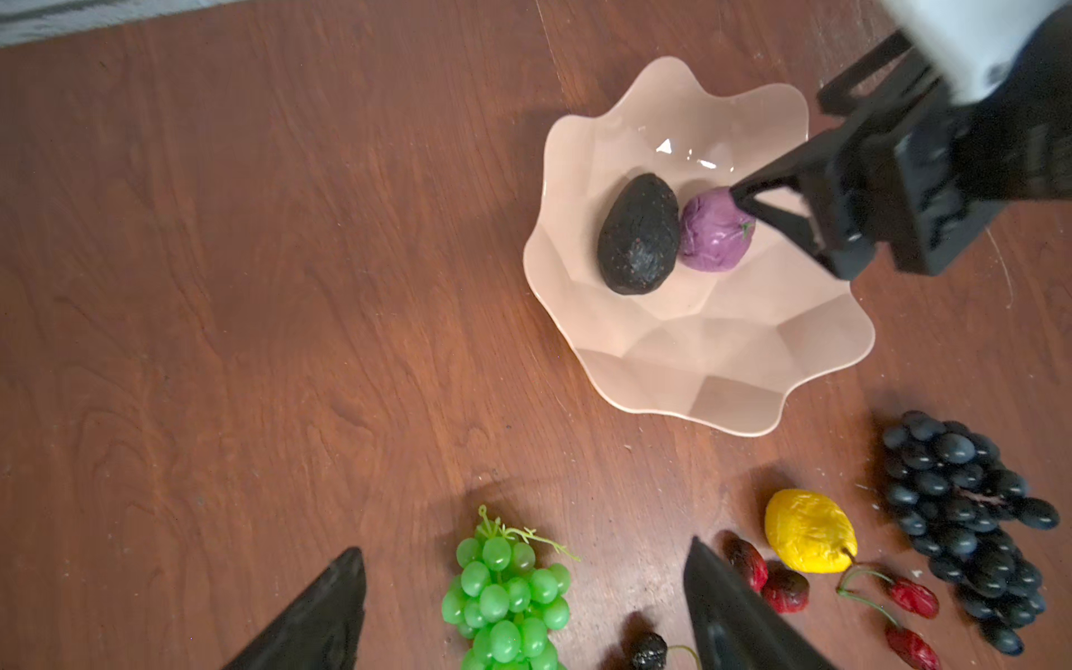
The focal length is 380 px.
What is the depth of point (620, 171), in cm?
30.6
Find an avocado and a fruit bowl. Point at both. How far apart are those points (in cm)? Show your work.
Avocado: pixel (638, 243), depth ≈ 26.9 cm
Fruit bowl: pixel (705, 350), depth ≈ 29.9 cm
Gap in the image plane ≈ 9.5 cm
Depth gap = 29.9 - 26.9 = 3.0 cm
Straight-line distance = √(gap in the image plane² + depth gap²) = √(9.5² + 3.0²) = 10.0 cm
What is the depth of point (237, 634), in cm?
26.9
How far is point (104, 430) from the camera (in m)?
0.28
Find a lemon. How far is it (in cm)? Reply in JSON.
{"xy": [805, 524], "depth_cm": 26.2}
